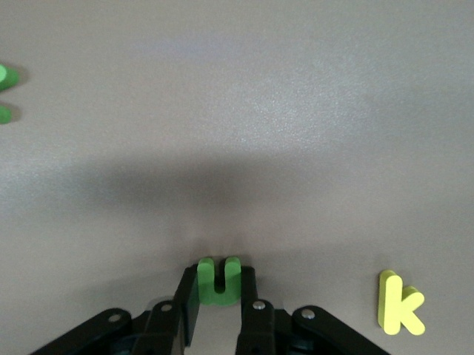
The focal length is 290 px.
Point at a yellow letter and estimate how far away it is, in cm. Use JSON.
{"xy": [399, 303], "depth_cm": 15.0}
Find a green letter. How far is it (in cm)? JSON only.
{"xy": [219, 296], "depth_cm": 14.9}
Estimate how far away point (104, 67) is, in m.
0.147
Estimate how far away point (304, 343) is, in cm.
10.3
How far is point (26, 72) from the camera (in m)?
0.147
